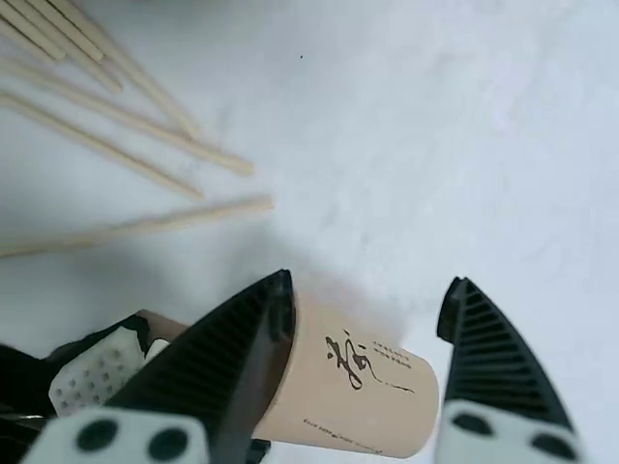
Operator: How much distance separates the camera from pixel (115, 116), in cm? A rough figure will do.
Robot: About 20 centimeters
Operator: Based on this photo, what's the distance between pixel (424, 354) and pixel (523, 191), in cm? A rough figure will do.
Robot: About 11 centimeters
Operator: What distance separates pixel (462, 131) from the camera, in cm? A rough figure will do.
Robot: About 21 centimeters
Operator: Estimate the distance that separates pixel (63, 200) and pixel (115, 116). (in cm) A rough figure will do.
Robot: About 5 centimeters
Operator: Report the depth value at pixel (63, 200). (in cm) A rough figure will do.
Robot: About 21 centimeters
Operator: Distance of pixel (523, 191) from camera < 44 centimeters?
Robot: Yes
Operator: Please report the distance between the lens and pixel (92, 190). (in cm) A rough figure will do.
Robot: About 21 centimeters
